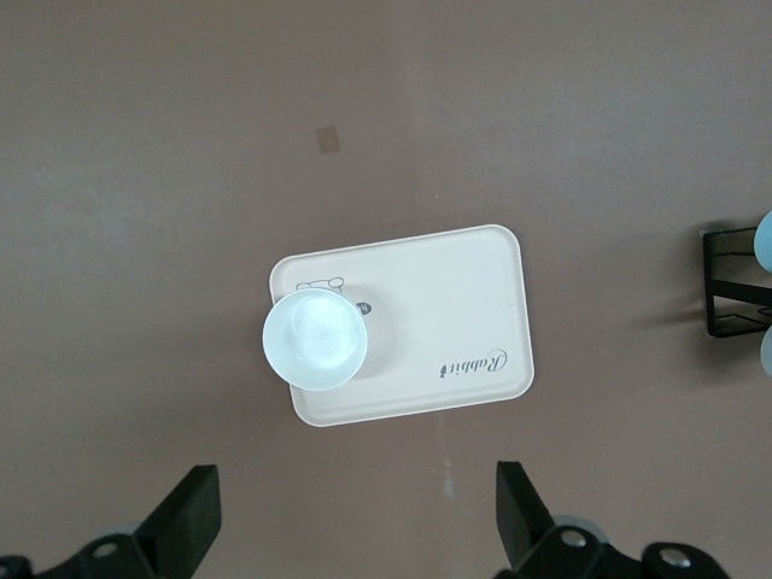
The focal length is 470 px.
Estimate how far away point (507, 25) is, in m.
0.532
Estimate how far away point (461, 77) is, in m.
0.541
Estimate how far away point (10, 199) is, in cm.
56.9
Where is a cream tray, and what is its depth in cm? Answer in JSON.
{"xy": [483, 290], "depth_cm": 57.5}
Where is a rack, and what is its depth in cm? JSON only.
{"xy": [729, 286], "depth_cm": 53.5}
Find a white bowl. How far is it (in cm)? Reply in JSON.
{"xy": [315, 341], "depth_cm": 57.1}
